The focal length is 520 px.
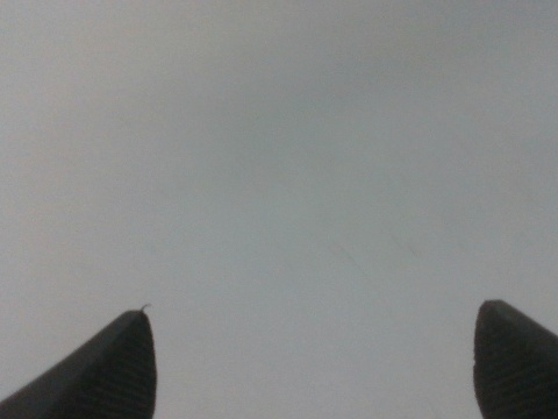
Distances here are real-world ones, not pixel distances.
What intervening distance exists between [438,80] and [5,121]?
35.1cm

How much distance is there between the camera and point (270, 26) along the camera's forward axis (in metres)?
0.446

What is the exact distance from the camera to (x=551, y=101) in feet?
1.245

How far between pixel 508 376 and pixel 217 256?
28.1 cm

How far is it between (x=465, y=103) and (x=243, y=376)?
0.252 m

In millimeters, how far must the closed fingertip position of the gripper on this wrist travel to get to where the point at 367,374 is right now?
217

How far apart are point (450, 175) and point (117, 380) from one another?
312 mm

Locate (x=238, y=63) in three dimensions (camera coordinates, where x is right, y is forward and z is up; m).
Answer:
(-0.033, 0.435, 0.120)

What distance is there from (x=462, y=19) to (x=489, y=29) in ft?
0.078

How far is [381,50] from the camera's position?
42.0cm

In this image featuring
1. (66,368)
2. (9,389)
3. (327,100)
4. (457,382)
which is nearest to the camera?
(66,368)

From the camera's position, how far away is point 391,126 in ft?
1.279

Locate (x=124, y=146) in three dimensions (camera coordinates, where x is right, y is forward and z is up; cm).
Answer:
(-12.0, 41.8, 4.9)

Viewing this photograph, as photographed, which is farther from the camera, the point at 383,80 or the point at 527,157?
the point at 383,80

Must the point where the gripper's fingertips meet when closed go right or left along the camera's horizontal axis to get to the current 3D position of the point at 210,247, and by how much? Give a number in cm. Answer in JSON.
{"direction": "left", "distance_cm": 5.7}

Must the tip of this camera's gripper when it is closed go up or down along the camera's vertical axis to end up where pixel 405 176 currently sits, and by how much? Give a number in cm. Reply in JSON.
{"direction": "up", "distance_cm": 5.3}

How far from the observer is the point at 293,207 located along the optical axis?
373 mm

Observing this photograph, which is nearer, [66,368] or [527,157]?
[66,368]

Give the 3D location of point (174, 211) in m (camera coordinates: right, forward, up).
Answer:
(-0.076, 0.387, -0.001)

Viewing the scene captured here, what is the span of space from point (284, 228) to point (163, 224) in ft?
0.290

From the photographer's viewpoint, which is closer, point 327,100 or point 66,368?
point 66,368

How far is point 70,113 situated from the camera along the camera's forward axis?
0.439 m

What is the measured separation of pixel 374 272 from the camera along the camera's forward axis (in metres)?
0.344

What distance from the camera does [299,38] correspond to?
0.436 m

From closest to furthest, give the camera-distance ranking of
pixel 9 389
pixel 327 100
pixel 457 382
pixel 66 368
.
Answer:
1. pixel 66 368
2. pixel 457 382
3. pixel 9 389
4. pixel 327 100

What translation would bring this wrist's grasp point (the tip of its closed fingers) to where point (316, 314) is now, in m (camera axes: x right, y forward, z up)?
(0.015, 0.220, -0.039)

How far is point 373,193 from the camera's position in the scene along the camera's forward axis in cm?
36.8
